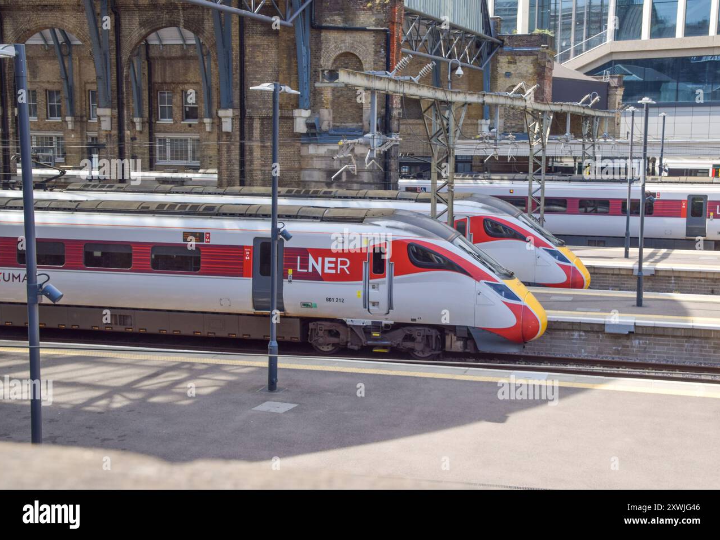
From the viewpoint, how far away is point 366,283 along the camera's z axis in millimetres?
18156

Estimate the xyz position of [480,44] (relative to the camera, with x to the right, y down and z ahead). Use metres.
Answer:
(7.82, -14.57, 52.11)

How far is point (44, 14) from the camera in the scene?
38.8 m

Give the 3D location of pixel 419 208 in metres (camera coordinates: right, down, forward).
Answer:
(1.86, -1.91, 25.06)

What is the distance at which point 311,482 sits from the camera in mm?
3284

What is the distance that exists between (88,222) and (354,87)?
23.8ft

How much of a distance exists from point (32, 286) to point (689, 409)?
34.2ft

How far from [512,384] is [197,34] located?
91.2 ft

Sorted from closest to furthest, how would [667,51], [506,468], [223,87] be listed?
[506,468]
[223,87]
[667,51]

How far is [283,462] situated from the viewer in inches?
433

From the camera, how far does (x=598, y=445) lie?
38.3 ft

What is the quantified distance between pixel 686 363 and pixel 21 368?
15.5m

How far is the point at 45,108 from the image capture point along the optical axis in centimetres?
6161

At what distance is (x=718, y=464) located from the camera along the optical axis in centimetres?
1095

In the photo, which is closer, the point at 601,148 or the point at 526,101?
the point at 526,101

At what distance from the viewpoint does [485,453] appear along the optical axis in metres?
11.3

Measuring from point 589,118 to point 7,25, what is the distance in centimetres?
3027

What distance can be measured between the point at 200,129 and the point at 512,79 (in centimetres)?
2305

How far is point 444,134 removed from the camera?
73.0 feet

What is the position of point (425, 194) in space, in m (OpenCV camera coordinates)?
(2.19, -2.54, 26.95)

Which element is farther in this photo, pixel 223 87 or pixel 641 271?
pixel 223 87

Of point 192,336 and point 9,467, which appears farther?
point 192,336

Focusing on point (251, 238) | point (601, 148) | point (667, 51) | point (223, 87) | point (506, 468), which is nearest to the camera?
point (506, 468)
